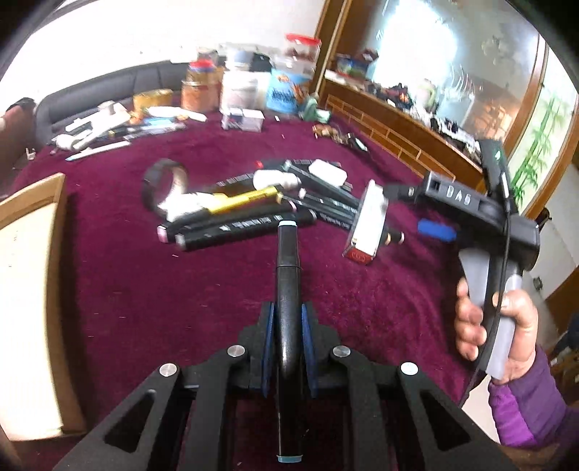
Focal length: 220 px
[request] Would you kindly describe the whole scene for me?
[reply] A table covered with a dark reddish-purple cloth holds a loose pile of pens or markers, with a box-like container at the left and several jars at the back. A hand at the right holds a black and grey device, and dark gripper parts come into view from the bottom. Rounded windows and a wooden ledge are visible behind the table on the right.
[request] What distance is there between the spot at [185, 239] and the spot at [376, 313]? Give it in cm. Just the number.
[reply] 19.8
[request] What's the camera's distance to the spot at [185, 239]? Give it in cm. Just the number.
[reply] 19.3
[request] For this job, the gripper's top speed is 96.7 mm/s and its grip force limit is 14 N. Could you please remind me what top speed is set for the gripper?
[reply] The gripper's top speed is set to 96.7 mm/s.
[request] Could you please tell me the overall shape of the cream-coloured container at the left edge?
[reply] Rectangular and box-like.
[request] The spot at [228, 101] is how far from the maroon cloth at [180, 290]? Give it in cm. Just the number.
[reply] 45.7
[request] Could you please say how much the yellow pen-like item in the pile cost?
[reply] Sorry, the photo can't show its price.
